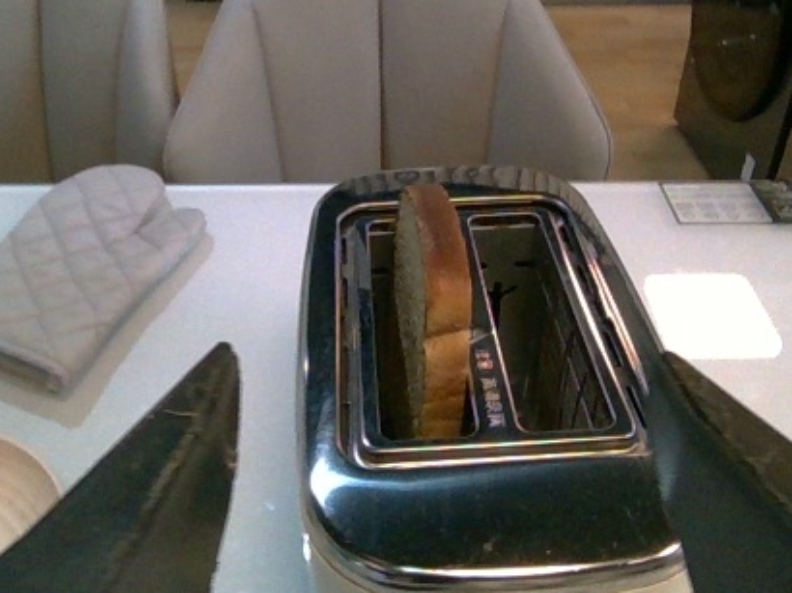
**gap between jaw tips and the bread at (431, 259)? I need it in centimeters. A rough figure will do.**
21 centimeters

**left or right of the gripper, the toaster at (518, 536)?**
right

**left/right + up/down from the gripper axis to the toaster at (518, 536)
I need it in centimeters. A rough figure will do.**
right 4 centimeters / down 15 centimeters

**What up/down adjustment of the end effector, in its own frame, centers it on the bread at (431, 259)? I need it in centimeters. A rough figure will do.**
down 10 centimeters

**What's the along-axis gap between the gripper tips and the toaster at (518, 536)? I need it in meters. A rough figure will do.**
0.09 meters

